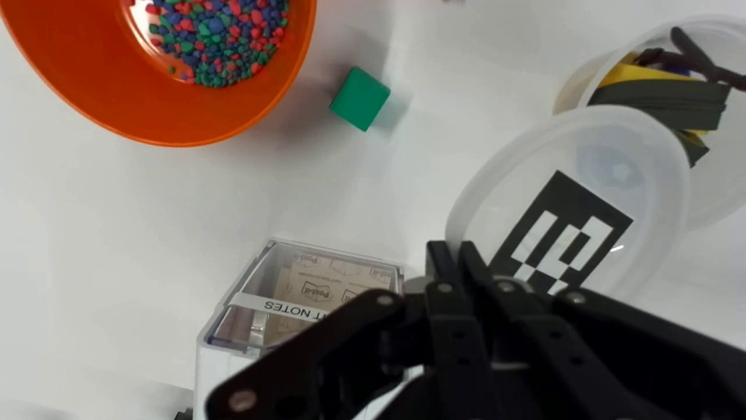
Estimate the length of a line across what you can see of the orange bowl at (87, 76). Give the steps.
True size ≈ 15.1 cm
Edges: (38, 73), (298, 73)
Size in pixels = 298 − 38 = 260 px
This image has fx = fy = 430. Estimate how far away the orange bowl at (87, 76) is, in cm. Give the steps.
Distance = focal length × true size / size in pixels = 430 × 15.1 / 260 = 25.0 cm
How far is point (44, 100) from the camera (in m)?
0.322
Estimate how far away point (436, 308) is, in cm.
11.6
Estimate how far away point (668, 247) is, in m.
0.197
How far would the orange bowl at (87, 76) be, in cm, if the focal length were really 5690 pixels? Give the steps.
Distance = focal length × true size / size in pixels = 5690 × 15.1 / 260 = 330.5 cm
